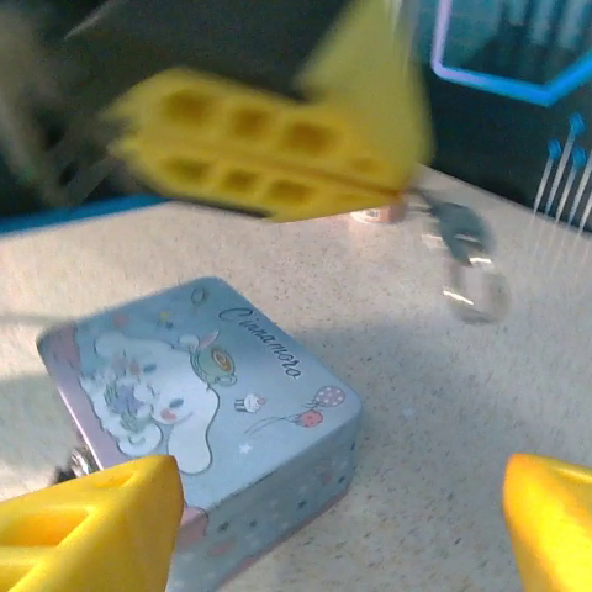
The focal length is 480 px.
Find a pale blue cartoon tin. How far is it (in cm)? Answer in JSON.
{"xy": [183, 373], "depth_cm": 27.7}
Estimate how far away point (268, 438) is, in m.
0.24
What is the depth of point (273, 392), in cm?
26.6
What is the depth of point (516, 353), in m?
0.43
